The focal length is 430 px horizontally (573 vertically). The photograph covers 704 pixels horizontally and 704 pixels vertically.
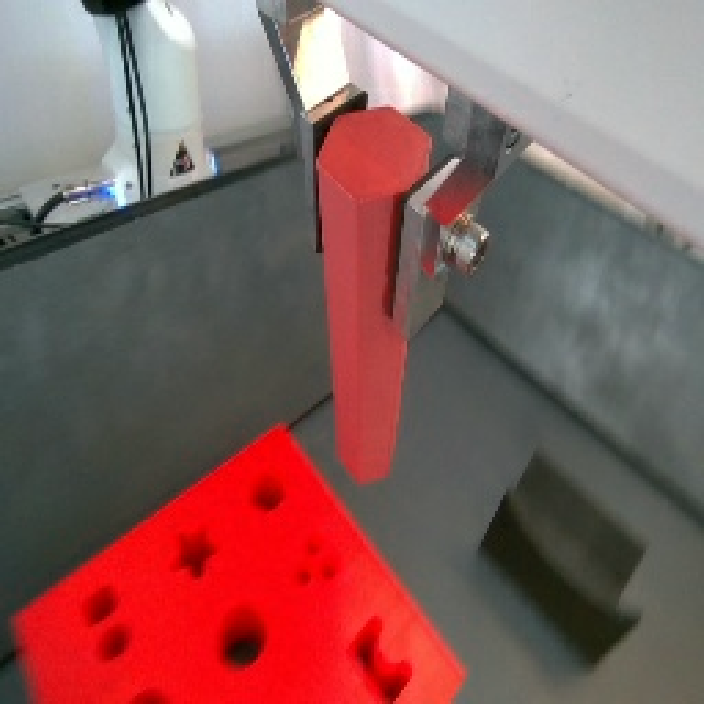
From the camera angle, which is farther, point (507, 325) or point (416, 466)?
point (507, 325)

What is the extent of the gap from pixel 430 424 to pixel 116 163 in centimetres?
49.7

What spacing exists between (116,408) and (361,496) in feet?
0.800

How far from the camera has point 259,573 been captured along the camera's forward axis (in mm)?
340

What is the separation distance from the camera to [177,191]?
1.514ft

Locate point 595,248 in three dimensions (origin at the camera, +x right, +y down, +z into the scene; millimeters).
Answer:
(341, -108, 580)

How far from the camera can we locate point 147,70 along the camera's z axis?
0.506 metres

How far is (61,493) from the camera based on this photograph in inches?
13.83

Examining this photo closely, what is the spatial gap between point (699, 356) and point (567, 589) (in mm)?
312

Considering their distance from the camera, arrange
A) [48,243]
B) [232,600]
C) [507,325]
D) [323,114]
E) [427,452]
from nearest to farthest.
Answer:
[323,114], [232,600], [48,243], [427,452], [507,325]

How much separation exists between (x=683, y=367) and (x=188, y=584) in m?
0.575

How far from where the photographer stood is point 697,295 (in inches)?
20.63

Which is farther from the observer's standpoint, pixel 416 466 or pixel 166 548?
pixel 416 466

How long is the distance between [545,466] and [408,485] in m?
0.150

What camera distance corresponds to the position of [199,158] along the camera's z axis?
59.8 cm

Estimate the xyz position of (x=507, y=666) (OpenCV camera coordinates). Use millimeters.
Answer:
(143, 204, 372)

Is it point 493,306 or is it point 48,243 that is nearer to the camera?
point 48,243

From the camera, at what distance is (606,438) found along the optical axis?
538 millimetres

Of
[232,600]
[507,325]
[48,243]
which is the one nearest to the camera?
[232,600]

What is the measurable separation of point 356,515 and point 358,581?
0.092 m

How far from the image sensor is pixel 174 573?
1.088ft

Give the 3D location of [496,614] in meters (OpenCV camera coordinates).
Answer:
(0.142, 0.181, 0.398)

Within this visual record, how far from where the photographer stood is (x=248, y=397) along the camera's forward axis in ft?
1.494
